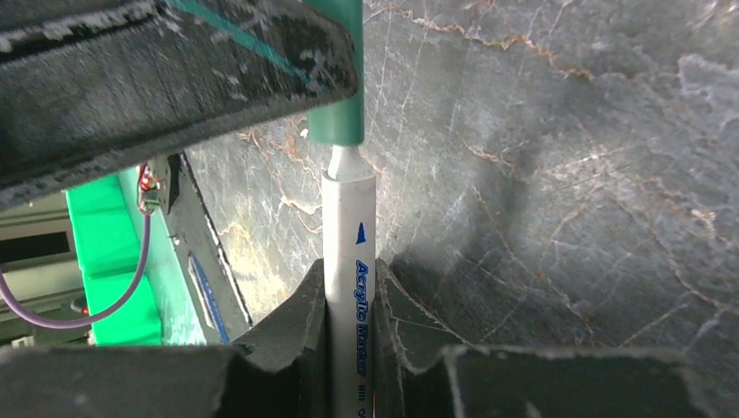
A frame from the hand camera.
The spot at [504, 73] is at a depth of 10 cm.
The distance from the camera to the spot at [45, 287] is 452 cm.
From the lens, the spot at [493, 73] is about 10 cm away.
